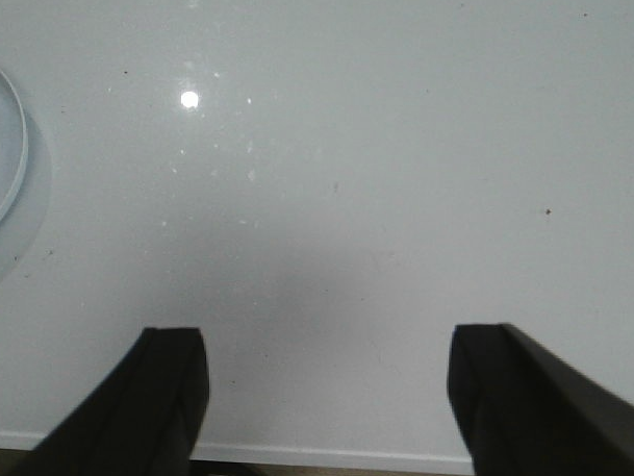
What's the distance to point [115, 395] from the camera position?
About 88 mm.
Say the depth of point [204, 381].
Roughly 108 mm.
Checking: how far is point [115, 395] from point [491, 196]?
The distance is about 328 mm.
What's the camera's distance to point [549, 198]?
370 mm, roughly.
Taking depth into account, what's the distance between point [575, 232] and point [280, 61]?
Around 250 mm, point to point.
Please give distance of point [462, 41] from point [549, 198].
About 141 mm, straight-line.
